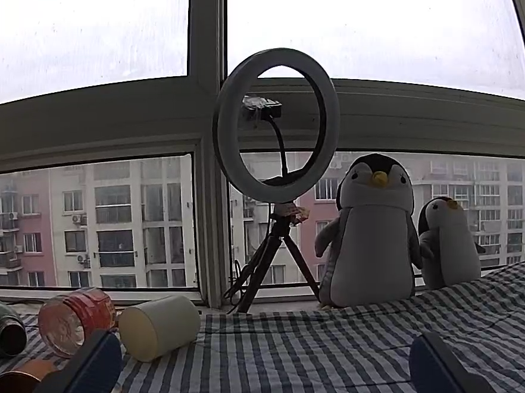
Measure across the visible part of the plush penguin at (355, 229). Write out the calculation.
Actual size ~ 18.3 cm
Endpoints: (319, 233), (413, 225)
Apparent size = sqrt((413 - 319)**2 + (233 - 225)**2) = 94 px
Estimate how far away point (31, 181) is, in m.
0.730
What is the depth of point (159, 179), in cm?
74.8
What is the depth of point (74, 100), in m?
0.667
